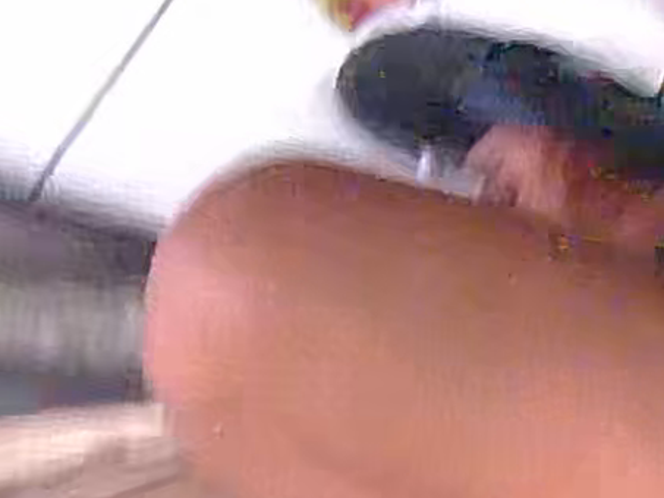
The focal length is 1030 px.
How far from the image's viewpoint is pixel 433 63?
0.714 meters

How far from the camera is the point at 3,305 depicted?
27.10 inches

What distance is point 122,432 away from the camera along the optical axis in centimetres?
62.0

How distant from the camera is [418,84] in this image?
2.318 ft

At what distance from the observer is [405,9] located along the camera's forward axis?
2.547 ft

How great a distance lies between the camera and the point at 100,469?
0.620 meters

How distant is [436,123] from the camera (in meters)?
0.700
